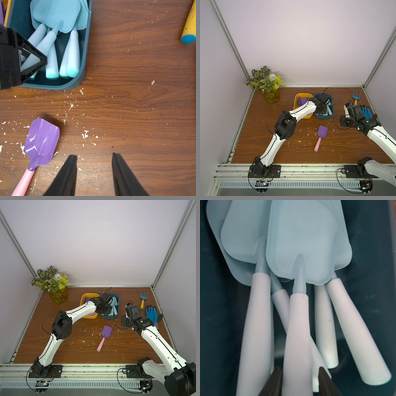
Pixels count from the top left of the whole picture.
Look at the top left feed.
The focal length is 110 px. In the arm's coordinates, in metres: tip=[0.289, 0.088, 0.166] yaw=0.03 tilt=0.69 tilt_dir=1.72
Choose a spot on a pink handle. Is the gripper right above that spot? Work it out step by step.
Pink handle: at (24, 183)
Spot straight below the gripper: (98, 139)
Offset right in the picture ≈ -0.156 m
Offset up in the picture ≈ -0.082 m
Picture right, in the arm's axes = (cos(yaw), sin(yaw)) = (cos(0.03), sin(0.03)) = (1.000, 0.030)
Picture up, in the arm's axes = (-sin(yaw), cos(yaw)) = (-0.030, 1.000)
Move = offset right × picture right + offset up × picture up = -0.156 × (1.000, 0.030) + (-0.082) × (-0.030, 1.000) = (-0.154, -0.087) m
Target = tip + move = (0.289, 0.088) + (-0.154, -0.087) = (0.135, 0.001) m
Distance to move = √((-0.154)² + (-0.087)²) = 0.177 m
Lined up (within 0.02 m)? 0.177 ≥ 0.02, so no
